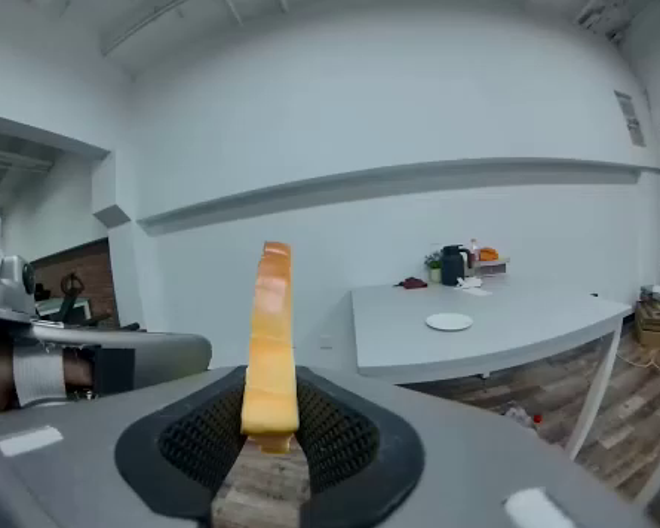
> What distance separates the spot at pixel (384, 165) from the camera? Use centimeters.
~124.7 cm
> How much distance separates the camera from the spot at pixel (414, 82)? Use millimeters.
~1194 mm
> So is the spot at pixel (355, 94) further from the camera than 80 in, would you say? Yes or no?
no
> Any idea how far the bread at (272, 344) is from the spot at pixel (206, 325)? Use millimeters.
~1715 mm
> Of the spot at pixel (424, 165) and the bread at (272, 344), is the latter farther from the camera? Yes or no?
no
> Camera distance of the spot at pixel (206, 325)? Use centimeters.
~150.5 cm
